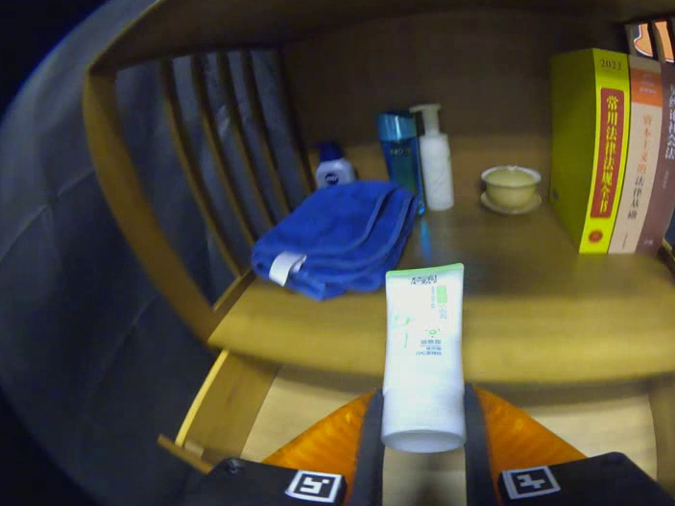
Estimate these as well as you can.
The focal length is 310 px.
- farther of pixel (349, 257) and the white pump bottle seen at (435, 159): the white pump bottle seen at (435, 159)
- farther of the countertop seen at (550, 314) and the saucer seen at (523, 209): the saucer
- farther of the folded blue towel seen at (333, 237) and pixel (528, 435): the folded blue towel seen at (333, 237)
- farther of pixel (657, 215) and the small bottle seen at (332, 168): the small bottle seen at (332, 168)
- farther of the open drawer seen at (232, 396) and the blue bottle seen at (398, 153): the blue bottle
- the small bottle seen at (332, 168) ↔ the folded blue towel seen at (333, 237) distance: 197 mm
